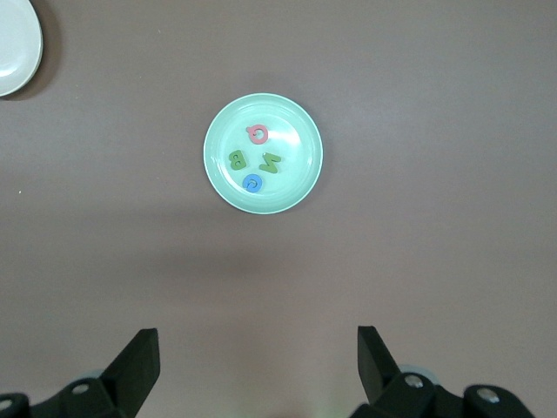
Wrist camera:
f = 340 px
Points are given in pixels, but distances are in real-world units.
Pixel (358, 243) and pixel (214, 53): distance? Tell me briefly. -> Roughly 40.9 centimetres in a straight line.
Estimate depth: pixel (214, 53). Tell me briefly. -> Around 56.1 centimetres.
Compute the depth of pixel (78, 369) in camera coordinates. Tell me briefly. -> Looks like 65.6 centimetres.
I'd like the distance from the camera to pixel (136, 321). Tell me briefly. -> Roughly 63.8 centimetres.
Distance of pixel (358, 243) from the lens? Answer in a sentence. -> It's 60.2 centimetres away.
What distance separates pixel (309, 209) from the camera? Tell me briefly. -> Close to 59.5 centimetres.
Could you estimate how far pixel (233, 213) is from the camera? Tell me briefly. -> Roughly 60.1 centimetres.
Along the viewing direction, how far away is pixel (127, 212)? Answer in a sentence. -> Pixel (127, 212) sits about 60.7 centimetres away.
